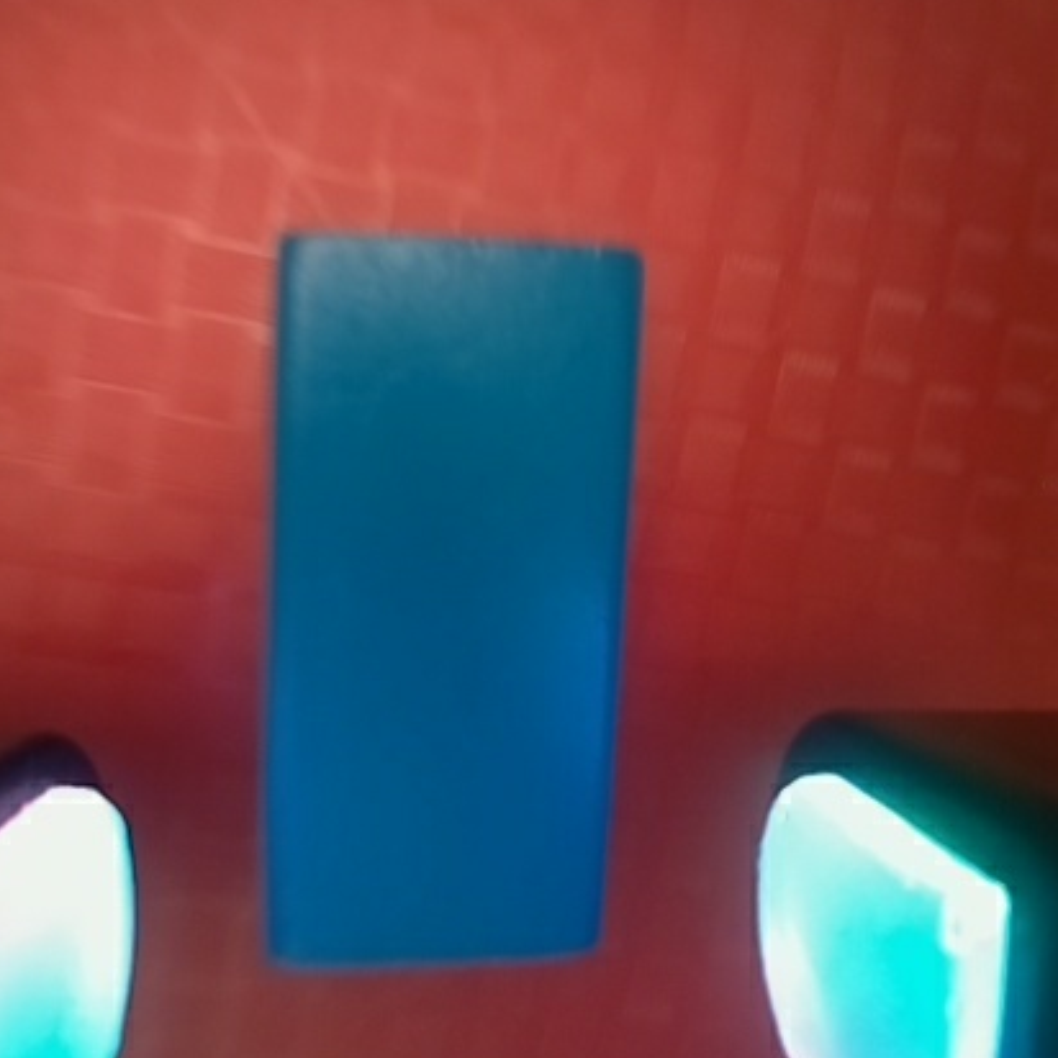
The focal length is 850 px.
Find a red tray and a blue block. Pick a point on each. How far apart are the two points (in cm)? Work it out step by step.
Red tray: at (977, 247), depth ≈ 8.5 cm
Blue block: at (450, 604), depth ≈ 6.7 cm
Gap in the image plane ≈ 6.5 cm
Depth gap = 8.5 - 6.7 = 1.8 cm
Straight-line distance = sqrt(gap in the image plane^2 + depth gap^2) = sqrt(6.5^2 + 1.8^2) = 6.7 cm
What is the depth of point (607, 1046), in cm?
9.1
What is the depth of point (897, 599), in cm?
8.8
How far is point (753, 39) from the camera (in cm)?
8.1
